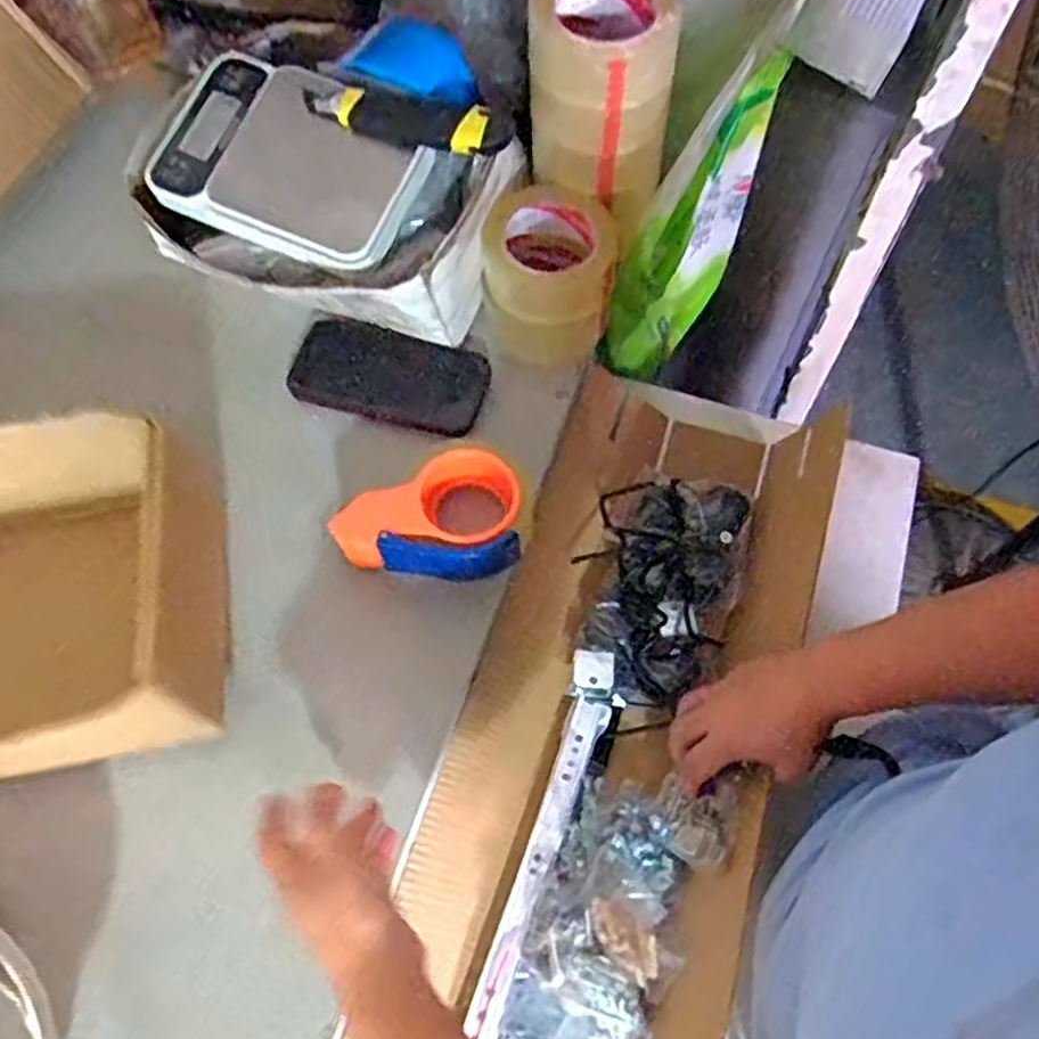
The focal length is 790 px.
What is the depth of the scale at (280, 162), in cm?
64.3
